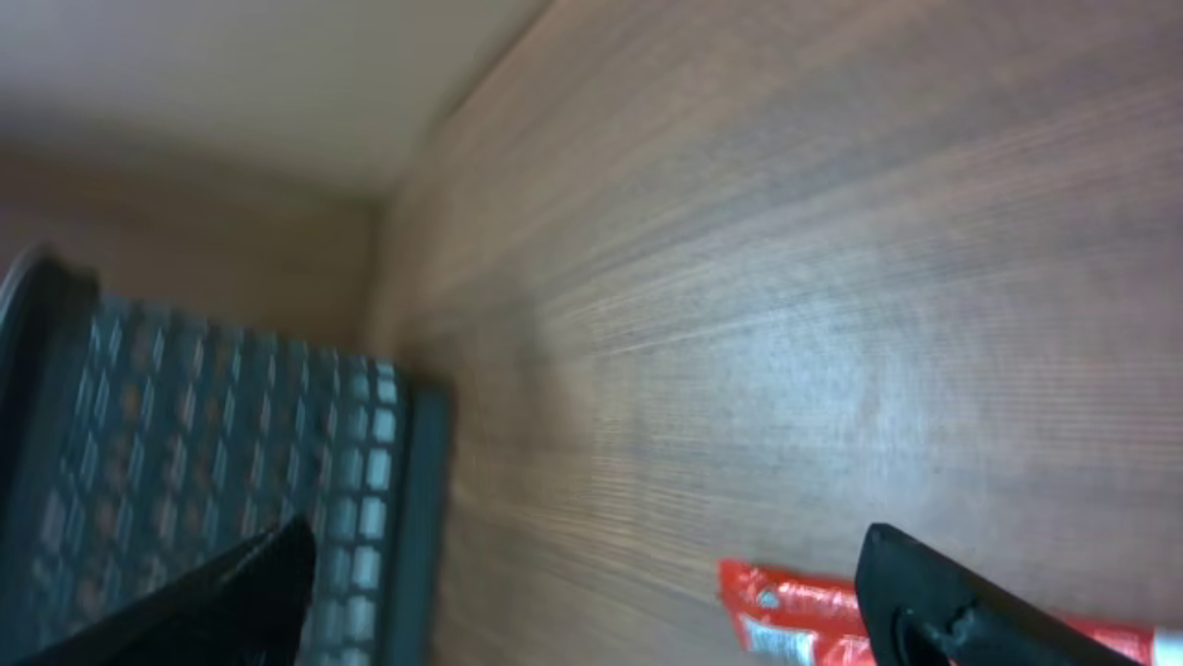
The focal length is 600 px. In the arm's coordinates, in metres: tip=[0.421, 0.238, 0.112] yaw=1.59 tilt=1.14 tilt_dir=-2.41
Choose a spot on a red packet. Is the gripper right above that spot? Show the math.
Red packet: pixel (790, 609)
Going straight down, the gripper lands at: (960, 545)
Offset right in the image ≈ -0.050 m
Offset up in the image ≈ -0.020 m
Image right, in the arm's axes = (cos(yaw), sin(yaw)) = (cos(1.59), sin(1.59)) = (-0.019, 1.000)
Image up, in the arm's axes = (-sin(yaw), cos(yaw)) = (-1.000, -0.019)
Move = offset right * image right + offset up * image up = -0.050 * (-0.019, 1.000) + (-0.020) * (-1.000, -0.019) = (0.021, -0.050) m
Target = tip + move = (0.421, 0.238) + (0.021, -0.050) = (0.442, 0.188) m
Distance to move = sqrt(0.021^2 + (-0.050)^2) = 0.054 m
Lined up (within 0.02 m)? 0.054 >= 0.02, so no
